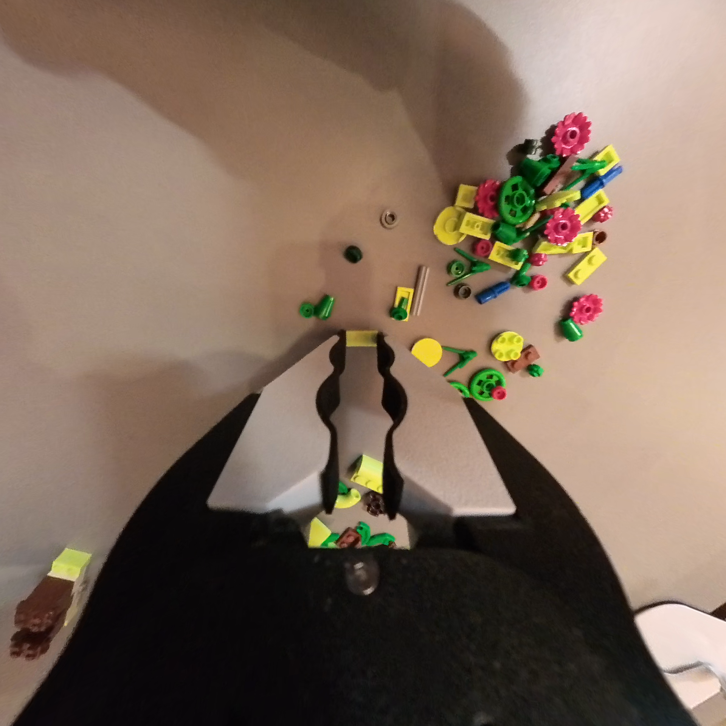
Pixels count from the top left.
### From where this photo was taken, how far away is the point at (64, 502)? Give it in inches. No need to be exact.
Roughly 7 inches.

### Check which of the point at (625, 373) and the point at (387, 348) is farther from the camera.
The point at (625, 373) is further away.

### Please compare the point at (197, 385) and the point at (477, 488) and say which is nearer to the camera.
The point at (477, 488), it seems.

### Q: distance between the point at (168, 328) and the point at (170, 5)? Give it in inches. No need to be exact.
My estimate is 5 inches.

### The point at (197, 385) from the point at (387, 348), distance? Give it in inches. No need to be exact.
roughly 4 inches

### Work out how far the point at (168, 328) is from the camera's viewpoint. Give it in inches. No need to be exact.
Estimated at 6 inches.

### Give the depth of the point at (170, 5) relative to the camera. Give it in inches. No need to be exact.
The camera is 4 inches from the point at (170, 5).

